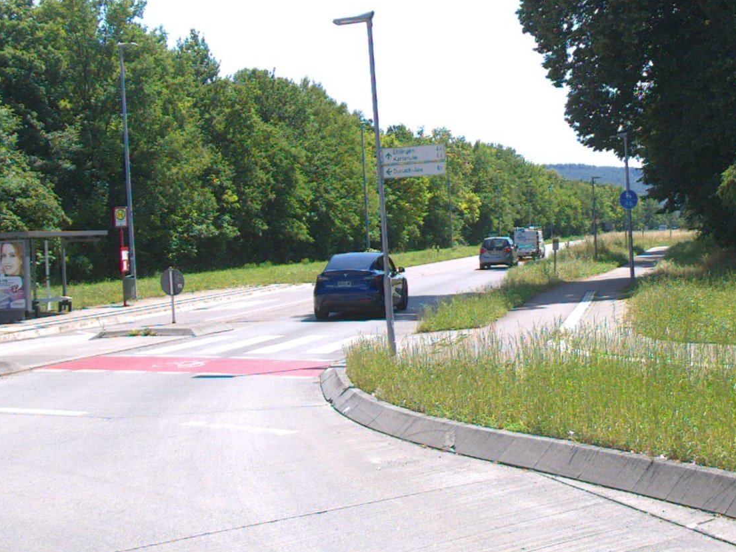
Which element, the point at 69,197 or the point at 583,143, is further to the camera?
the point at 69,197

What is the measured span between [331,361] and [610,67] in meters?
21.3

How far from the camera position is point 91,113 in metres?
58.5

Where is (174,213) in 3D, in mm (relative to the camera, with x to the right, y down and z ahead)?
(-11627, -3639, 65941)

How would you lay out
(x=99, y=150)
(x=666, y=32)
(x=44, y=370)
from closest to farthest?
(x=44, y=370)
(x=666, y=32)
(x=99, y=150)

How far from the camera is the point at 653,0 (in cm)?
3706

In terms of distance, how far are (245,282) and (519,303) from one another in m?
22.5

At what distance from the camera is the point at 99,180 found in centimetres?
5886

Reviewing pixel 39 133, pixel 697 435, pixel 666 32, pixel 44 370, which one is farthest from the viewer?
pixel 39 133

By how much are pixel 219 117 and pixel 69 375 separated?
193 feet

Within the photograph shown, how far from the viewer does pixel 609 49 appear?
3345 cm

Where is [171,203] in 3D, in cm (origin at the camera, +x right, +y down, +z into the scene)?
(-1152, -412, 6462)

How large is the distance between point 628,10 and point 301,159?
4809 cm

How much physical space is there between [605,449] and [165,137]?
57.1 m

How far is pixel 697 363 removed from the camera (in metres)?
8.80

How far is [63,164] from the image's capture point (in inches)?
2175

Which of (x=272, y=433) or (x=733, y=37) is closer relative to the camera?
(x=272, y=433)

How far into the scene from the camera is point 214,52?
246 ft

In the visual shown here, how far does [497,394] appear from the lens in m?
8.87

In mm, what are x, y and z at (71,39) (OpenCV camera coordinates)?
(-15812, -12102, 58679)

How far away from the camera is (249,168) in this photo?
74.2 metres

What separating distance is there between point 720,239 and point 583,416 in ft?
119
